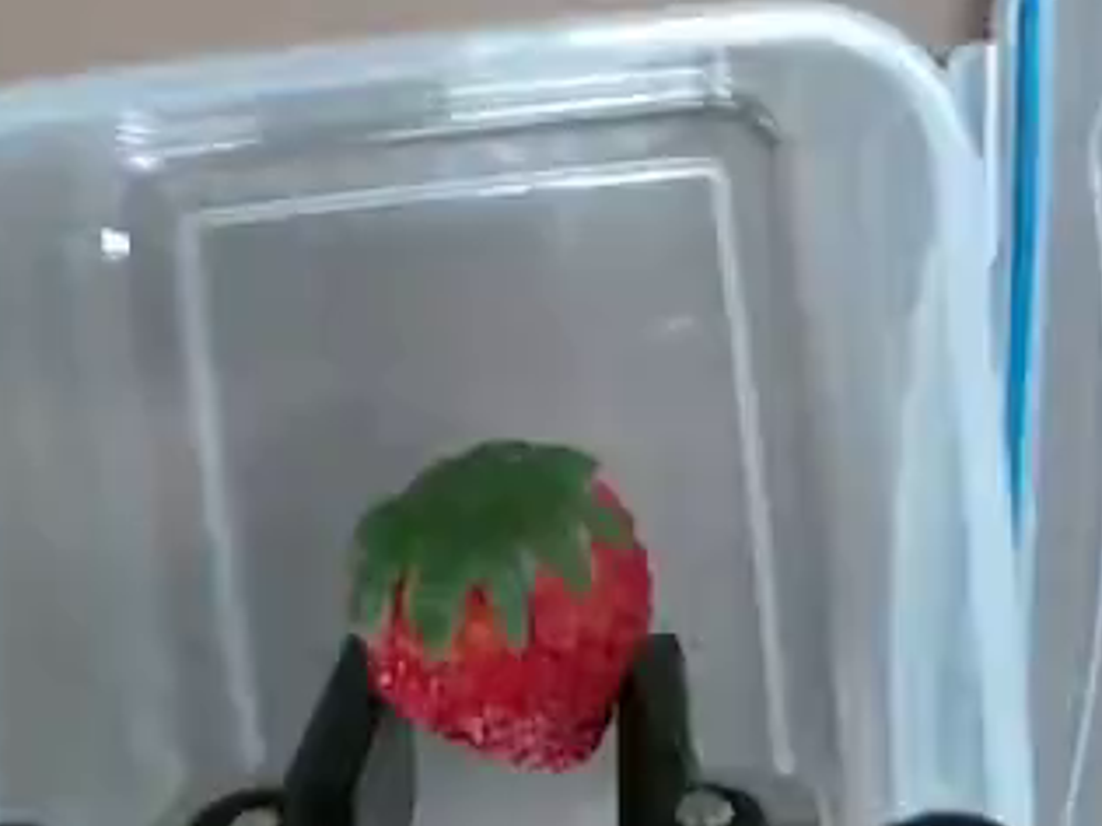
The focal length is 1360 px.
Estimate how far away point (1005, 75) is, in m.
0.212
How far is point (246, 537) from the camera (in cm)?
21.9
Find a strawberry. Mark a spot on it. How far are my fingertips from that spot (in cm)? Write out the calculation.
Where the fingertips would meet: pixel (521, 694), depth ≈ 15.6 cm
Strawberry: pixel (502, 579), depth ≈ 13.5 cm
Forward = object depth - fingertip depth = 13.5 - 15.6 = -2.1 cm
Right of the fingertips ≈ -0.1 cm
Down from the fingertips ≈ -1.9 cm
Total distance = sqrt(forward^2 + right^2 + down^2) = sqrt((-2.1)^2 + (-0.1)^2 + (-1.9)^2) = 2.8 cm
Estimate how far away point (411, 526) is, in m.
0.144
